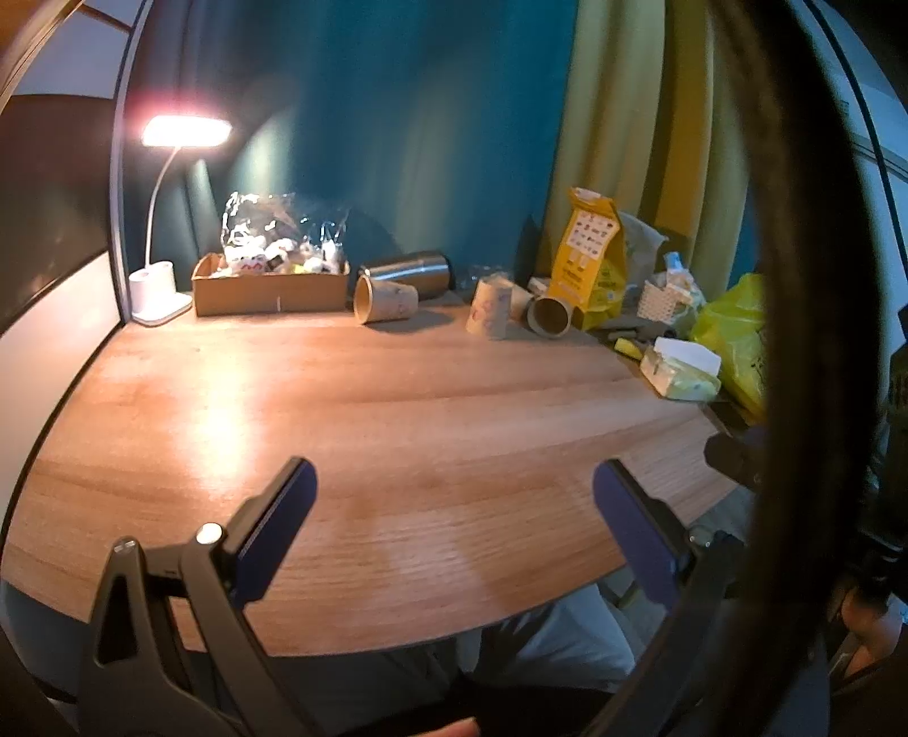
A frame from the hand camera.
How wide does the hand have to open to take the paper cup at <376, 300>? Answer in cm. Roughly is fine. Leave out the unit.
6
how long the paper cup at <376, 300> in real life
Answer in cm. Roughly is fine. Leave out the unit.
10
